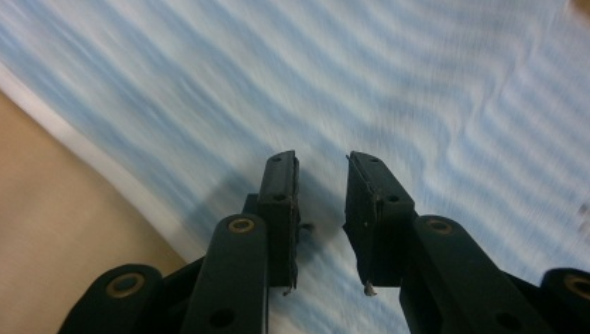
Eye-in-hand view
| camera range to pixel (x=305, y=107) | 14.1 centimeters |
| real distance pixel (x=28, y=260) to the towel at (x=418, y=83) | 18.2 centimeters |
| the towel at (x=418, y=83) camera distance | 15.8 centimeters |
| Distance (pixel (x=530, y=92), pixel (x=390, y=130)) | 9.5 centimeters |
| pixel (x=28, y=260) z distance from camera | 10.6 centimeters |
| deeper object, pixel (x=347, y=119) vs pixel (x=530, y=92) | Pixel (x=530, y=92) |
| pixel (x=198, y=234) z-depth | 12.0 centimeters |
